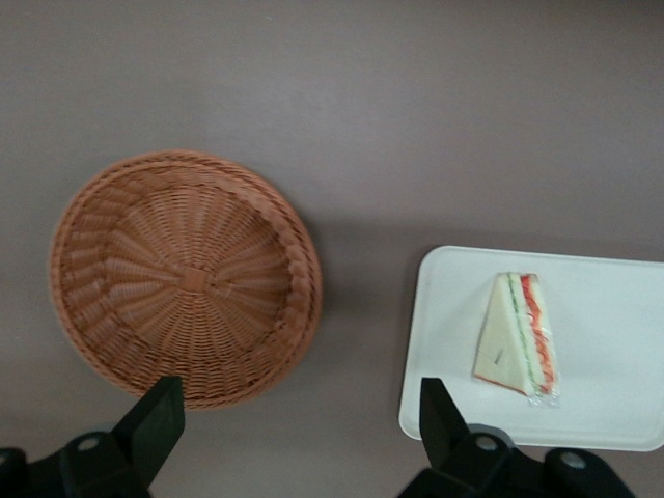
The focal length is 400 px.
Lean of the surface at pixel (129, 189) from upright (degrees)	30°
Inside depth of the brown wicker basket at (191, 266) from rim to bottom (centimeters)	4.5 cm
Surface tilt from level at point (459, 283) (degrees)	1°
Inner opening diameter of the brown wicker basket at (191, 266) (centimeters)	27.4 cm
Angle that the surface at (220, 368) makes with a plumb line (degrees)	38°
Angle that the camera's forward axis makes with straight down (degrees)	12°
